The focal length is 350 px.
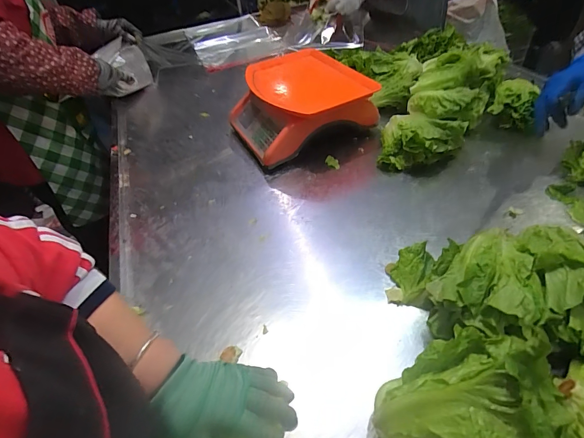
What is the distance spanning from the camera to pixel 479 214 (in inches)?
24.73

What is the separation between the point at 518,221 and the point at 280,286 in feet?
1.398

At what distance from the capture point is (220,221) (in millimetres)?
667

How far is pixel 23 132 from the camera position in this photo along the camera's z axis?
0.884 metres

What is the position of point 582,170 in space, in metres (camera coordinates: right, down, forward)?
(0.529, -0.089, 0.620)

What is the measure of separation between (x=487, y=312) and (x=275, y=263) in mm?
321

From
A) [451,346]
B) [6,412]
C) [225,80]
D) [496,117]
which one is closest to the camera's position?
[6,412]

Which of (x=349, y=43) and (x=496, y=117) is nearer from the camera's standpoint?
(x=496, y=117)

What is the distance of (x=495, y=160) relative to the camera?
2.407ft

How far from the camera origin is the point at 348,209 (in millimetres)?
664

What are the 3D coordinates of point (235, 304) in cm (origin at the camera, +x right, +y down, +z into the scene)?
(-8.7, 13.0, 54.4)

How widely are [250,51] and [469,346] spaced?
1.247 metres

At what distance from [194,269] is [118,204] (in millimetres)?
272

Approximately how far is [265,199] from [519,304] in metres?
0.459

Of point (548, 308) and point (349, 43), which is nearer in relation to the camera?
point (548, 308)

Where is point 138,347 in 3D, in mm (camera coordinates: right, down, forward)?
(-165, 137, 385)

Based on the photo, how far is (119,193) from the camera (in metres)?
0.752

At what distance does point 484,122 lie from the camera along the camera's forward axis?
2.620 feet

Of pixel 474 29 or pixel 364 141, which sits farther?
pixel 474 29

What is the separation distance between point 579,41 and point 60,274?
0.945m

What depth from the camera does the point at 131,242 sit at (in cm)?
65.7

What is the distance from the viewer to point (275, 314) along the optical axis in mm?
527

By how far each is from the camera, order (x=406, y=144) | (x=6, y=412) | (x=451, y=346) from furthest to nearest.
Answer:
(x=406, y=144) > (x=451, y=346) > (x=6, y=412)
